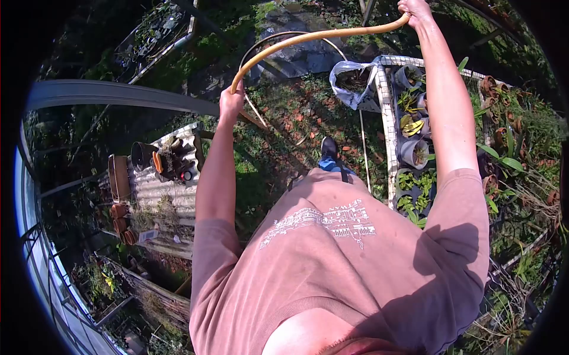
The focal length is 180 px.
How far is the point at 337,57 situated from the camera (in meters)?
1.116

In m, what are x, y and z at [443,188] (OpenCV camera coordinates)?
(0.216, 0.010, 0.201)

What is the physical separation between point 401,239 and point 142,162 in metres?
1.323

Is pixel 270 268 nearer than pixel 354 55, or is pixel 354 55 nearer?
pixel 270 268

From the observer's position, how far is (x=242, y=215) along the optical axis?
5.118 ft

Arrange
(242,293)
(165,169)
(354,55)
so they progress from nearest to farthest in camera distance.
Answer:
(242,293) → (165,169) → (354,55)

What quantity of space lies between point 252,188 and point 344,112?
95.9 cm

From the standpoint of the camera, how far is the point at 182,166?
91.1 cm

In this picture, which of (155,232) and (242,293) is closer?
(242,293)

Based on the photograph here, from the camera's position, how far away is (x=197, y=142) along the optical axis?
945mm

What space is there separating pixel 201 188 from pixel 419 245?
0.399 m

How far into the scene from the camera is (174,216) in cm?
102.9

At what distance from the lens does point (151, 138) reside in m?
1.584

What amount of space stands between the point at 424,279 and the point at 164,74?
7.859ft

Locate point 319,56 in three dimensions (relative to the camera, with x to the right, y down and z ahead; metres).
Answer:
(0.183, -0.944, 1.135)

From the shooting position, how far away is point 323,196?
420mm

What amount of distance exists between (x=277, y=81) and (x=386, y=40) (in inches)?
38.63

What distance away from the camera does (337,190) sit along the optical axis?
1.372 feet

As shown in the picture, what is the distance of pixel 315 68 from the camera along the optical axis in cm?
117.5

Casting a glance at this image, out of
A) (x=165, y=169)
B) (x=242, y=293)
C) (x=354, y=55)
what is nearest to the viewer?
(x=242, y=293)

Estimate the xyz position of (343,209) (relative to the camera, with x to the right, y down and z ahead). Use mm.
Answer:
(94, 54, 348)

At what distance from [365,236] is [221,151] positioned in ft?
1.115
